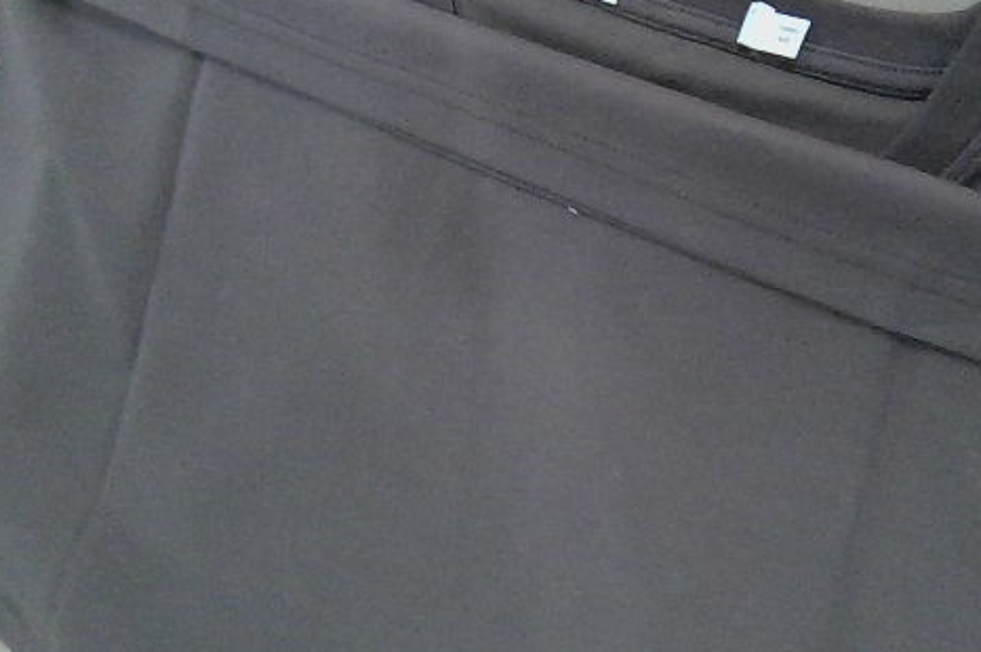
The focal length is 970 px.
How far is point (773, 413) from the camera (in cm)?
29.6
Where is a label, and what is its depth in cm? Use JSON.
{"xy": [771, 32], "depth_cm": 28.5}
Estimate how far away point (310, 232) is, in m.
0.342
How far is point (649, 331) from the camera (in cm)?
30.6
